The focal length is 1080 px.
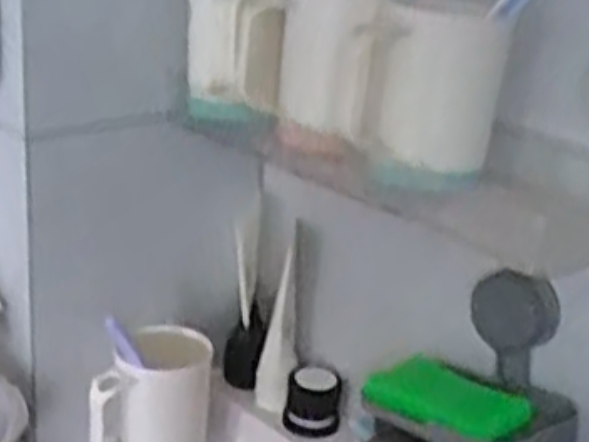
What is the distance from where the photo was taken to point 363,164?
2.237ft

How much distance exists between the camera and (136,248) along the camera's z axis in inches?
33.87

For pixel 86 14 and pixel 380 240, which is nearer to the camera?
pixel 86 14

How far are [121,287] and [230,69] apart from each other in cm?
22.9

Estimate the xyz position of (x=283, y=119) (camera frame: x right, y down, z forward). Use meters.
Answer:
(-0.007, -0.066, 0.713)

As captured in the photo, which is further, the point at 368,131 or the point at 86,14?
the point at 86,14

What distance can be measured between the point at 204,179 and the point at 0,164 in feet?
0.587

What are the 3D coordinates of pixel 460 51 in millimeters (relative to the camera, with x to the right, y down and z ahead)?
(100, -102, 659)

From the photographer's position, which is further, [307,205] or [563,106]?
[307,205]

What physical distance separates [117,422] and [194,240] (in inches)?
6.31

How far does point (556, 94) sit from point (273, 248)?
0.320 meters

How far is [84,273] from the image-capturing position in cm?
84.9

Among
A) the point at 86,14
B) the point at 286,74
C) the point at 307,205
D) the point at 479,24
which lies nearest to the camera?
the point at 479,24

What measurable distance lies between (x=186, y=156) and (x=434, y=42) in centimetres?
25.3

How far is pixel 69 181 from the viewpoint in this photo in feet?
2.596

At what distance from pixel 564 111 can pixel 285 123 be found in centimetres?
17.7

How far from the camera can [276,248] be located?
0.916 metres

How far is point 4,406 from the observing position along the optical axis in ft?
2.636

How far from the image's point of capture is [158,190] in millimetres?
838

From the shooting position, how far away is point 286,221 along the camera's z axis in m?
0.909

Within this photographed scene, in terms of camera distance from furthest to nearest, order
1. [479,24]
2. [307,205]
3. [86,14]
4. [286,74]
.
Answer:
[307,205] > [86,14] > [286,74] > [479,24]

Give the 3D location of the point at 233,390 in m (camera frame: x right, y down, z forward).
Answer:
(-0.057, 0.158, 0.992)

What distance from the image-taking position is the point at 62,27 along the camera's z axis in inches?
31.46
